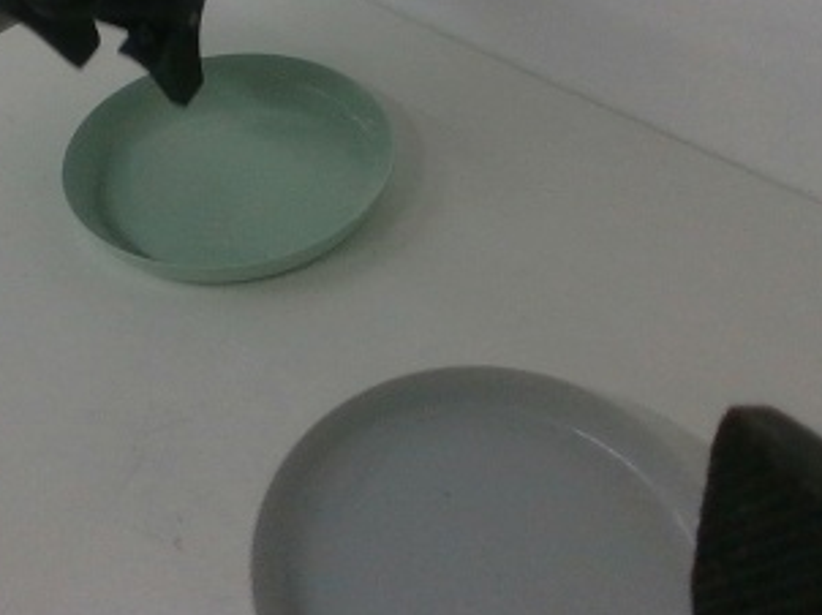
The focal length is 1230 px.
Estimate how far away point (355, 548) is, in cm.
50.6
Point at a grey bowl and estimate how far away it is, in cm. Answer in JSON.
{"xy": [480, 515], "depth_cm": 51.3}
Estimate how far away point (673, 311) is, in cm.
59.1
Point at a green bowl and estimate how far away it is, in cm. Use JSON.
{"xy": [224, 172], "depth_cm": 67.6}
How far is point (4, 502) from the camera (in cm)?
53.7
